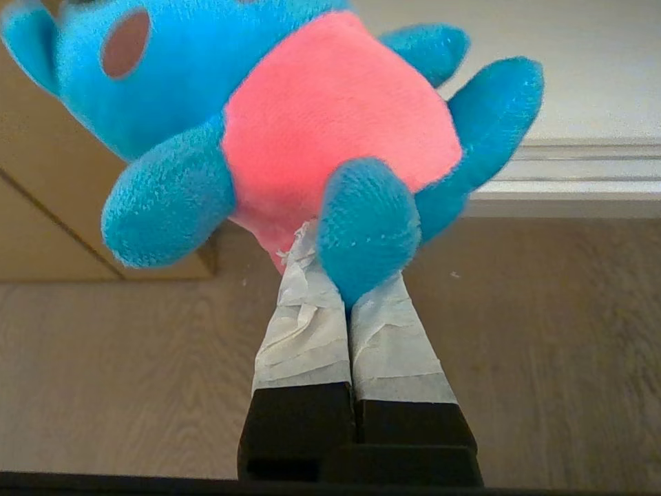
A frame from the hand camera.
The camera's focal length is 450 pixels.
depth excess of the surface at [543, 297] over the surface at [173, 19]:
60.0 cm.
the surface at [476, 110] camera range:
13.6 cm.
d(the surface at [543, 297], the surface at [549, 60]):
41.1 cm.
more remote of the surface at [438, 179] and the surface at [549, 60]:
The surface at [549, 60].
